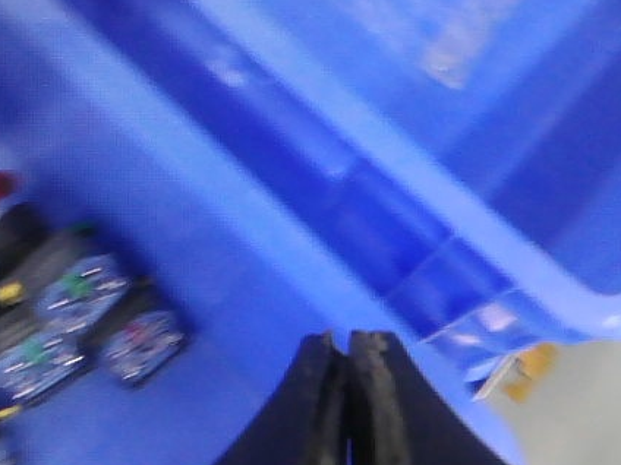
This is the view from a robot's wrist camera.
the point at column 406, row 225 camera distance: 261 millimetres
estimated depth of the point at column 252, row 356: 313 millimetres
foreground pick, the point at column 268, row 160 vs the point at column 320, row 296: the point at column 320, row 296
the point at column 426, row 429/the point at column 226, row 48 closer to camera: the point at column 426, row 429
distance from camera to the point at column 564, row 332: 236 millimetres
